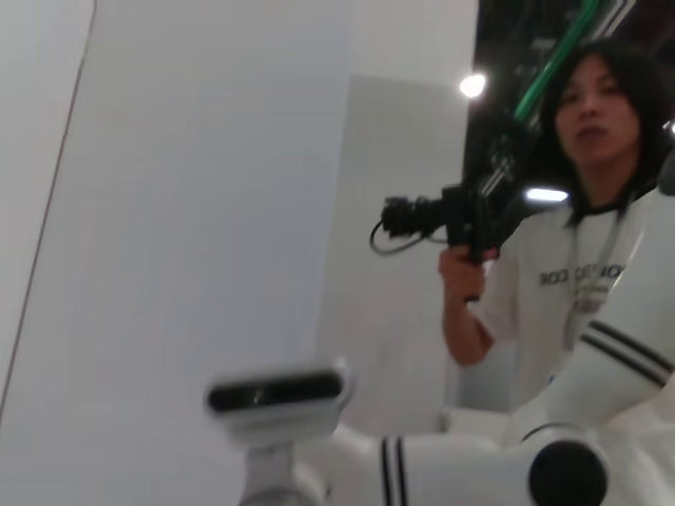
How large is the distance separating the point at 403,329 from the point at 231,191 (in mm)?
1106

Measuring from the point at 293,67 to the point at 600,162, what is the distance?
0.531 m

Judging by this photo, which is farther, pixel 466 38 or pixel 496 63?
pixel 496 63

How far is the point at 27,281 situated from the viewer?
82.0cm

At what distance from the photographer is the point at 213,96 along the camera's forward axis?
3.039 feet

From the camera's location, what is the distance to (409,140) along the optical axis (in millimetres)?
2050

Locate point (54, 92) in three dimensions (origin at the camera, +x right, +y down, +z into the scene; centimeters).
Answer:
(-35.8, -21.3, 84.1)

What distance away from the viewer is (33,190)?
809mm

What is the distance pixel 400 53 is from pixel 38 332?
1.630 m

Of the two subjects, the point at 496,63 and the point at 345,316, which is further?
the point at 496,63

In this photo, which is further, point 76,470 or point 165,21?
point 165,21

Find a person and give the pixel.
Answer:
[575,264]

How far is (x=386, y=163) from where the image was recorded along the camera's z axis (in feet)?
6.667

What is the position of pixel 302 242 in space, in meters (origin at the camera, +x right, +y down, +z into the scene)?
(-0.039, -0.018, 0.890)

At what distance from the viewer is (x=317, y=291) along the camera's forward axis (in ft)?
2.870

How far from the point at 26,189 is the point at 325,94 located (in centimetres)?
42.7

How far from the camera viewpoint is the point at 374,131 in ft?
6.756

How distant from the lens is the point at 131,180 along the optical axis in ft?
2.881
